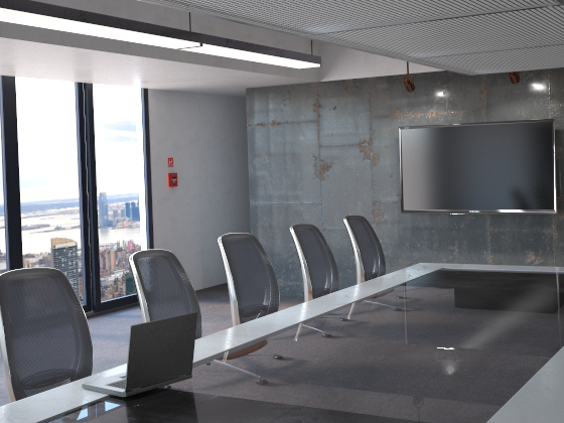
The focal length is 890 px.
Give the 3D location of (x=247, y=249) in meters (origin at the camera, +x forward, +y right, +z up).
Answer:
(5.83, -0.23, -0.25)

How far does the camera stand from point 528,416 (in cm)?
308

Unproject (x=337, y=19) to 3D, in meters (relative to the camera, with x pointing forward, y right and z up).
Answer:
(4.44, 0.27, 0.95)

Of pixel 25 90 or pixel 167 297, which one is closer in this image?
pixel 167 297

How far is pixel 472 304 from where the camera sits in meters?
5.38

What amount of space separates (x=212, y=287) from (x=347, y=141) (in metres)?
2.82

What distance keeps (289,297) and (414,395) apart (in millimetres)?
7394

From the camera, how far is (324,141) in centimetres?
1052

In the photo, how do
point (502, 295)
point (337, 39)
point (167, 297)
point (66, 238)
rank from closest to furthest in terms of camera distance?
point (167, 297) → point (337, 39) → point (502, 295) → point (66, 238)

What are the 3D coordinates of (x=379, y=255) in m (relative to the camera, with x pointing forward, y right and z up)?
(7.44, 0.79, -0.36)

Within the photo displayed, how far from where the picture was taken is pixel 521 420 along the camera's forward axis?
9.94 feet

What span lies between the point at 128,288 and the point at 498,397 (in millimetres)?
7411

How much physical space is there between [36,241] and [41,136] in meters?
1.09

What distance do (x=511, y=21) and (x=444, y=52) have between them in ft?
4.30

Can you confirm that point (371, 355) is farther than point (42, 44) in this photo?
No

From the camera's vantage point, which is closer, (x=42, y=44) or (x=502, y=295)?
(x=502, y=295)

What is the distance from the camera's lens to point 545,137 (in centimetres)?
928

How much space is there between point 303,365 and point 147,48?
14.0ft

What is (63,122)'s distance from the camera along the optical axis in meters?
9.36

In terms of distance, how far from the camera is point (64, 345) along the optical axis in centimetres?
406

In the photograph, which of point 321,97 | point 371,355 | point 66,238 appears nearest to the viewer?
point 371,355

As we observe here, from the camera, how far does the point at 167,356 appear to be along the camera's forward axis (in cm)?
350

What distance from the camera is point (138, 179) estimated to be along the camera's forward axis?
34.3 feet
